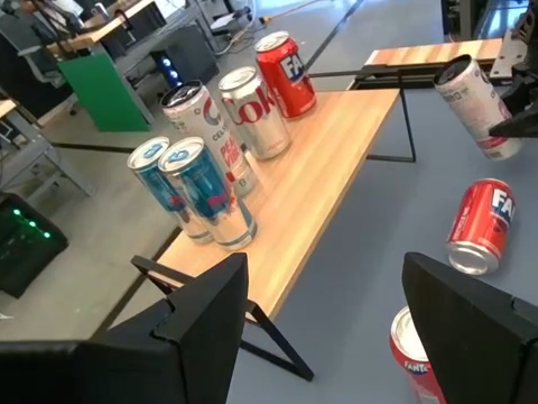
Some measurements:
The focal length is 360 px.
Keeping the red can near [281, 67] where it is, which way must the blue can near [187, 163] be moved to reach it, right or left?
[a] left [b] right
b
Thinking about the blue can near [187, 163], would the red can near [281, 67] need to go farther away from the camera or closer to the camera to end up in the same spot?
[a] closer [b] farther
a
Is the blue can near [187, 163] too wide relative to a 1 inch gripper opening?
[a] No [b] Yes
b
